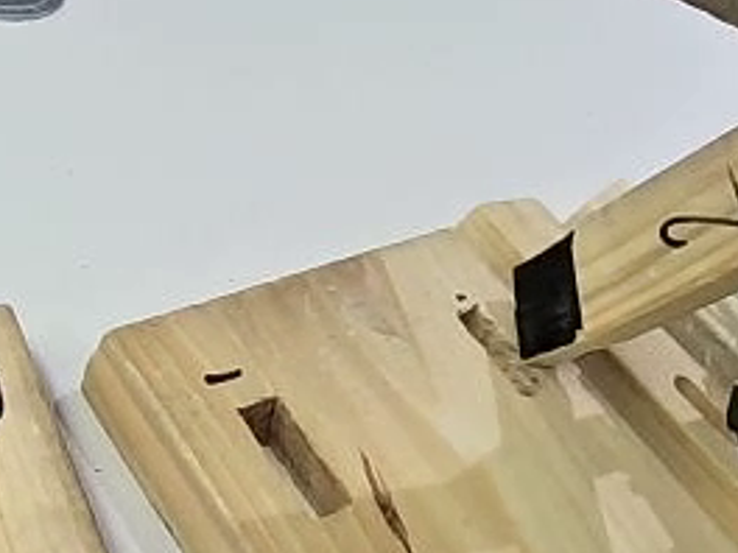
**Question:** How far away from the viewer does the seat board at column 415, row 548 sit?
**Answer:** 0.207 meters

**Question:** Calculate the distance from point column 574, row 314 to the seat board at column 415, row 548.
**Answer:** 0.086 meters

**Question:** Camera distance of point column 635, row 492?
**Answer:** 0.254 meters

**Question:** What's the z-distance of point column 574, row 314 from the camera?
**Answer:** 0.249 meters

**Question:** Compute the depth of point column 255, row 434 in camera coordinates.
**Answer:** 0.225 meters

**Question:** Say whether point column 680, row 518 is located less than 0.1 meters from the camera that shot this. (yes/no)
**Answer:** no

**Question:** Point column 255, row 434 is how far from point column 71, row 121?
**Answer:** 0.141 meters

